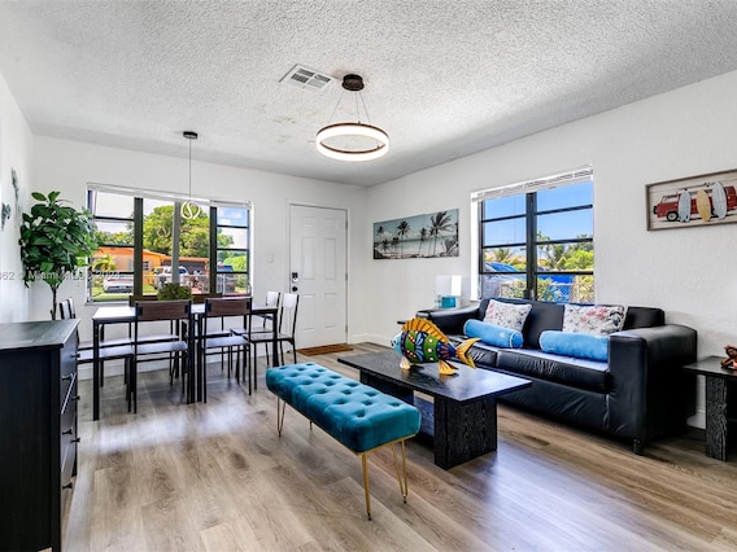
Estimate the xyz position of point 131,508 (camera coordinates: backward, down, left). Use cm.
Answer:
(-189, 112, 114)

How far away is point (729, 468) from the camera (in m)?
2.28

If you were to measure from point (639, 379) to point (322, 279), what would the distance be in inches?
172

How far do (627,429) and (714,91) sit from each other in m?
2.48

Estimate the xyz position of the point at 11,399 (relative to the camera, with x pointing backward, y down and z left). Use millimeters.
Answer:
(-1440, 453, 1306)

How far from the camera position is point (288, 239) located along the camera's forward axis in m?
5.67

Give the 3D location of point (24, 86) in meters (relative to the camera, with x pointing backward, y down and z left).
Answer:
(-3.02, -1.45, 2.64)

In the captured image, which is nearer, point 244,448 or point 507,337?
point 244,448

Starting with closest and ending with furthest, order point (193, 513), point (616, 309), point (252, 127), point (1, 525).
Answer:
point (1, 525)
point (193, 513)
point (616, 309)
point (252, 127)

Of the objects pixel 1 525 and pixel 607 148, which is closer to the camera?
pixel 1 525

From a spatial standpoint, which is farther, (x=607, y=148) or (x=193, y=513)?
(x=607, y=148)

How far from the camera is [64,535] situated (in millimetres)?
1691

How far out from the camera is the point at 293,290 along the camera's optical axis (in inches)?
225

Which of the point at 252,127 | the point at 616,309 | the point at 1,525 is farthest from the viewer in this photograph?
the point at 252,127

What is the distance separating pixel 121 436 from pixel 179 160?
3.37 m

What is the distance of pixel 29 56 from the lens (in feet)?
8.57

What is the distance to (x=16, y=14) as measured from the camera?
220cm

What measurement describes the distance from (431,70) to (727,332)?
277 centimetres

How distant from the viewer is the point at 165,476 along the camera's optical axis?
2.20 meters

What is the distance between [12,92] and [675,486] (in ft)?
17.1

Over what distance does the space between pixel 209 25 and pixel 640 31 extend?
2.52 meters

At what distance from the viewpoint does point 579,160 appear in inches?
143

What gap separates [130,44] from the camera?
248 cm
